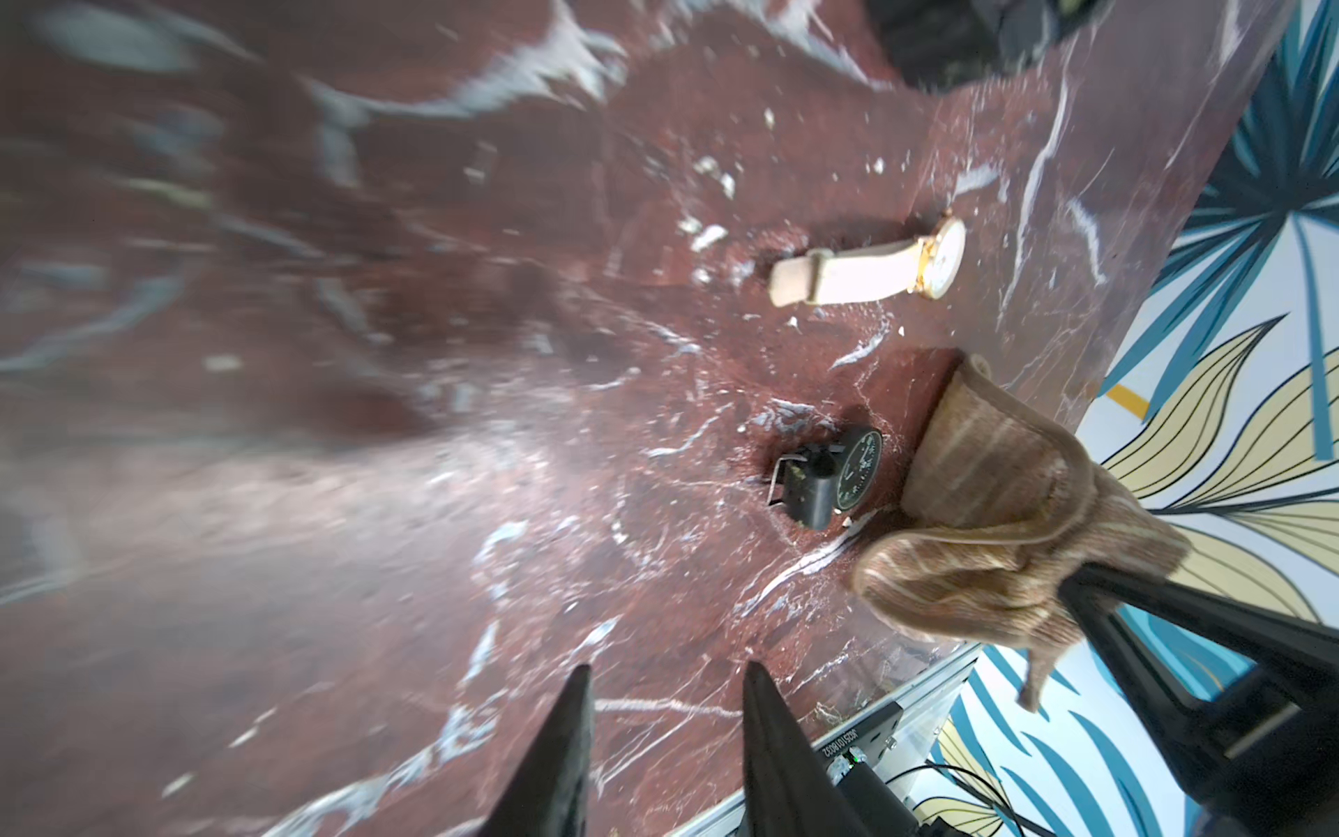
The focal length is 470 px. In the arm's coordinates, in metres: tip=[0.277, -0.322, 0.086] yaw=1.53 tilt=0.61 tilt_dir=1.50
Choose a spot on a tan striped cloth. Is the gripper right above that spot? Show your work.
Tan striped cloth: at (1020, 513)
Where the gripper would land: (542, 505)
Error right in the picture ≈ 0.213 m
Error up in the picture ≈ -0.057 m
Picture right, in the arm's axes = (cos(yaw), sin(yaw)) = (cos(1.53), sin(1.53)) = (0.041, 0.999)
Picture up, in the arm's axes = (-sin(yaw), cos(yaw)) = (-0.999, 0.041)
Move = error right · picture right + error up · picture up = 0.213 · (0.041, 0.999) + (-0.057) · (-0.999, 0.041) = (0.066, 0.210) m
Goal = tip + move = (0.277, -0.322) + (0.066, 0.210) = (0.343, -0.112) m
Distance to move = √(0.066² + 0.210²) = 0.220 m
Lined up (within 0.02 m)? 0.220 ≥ 0.02, so no
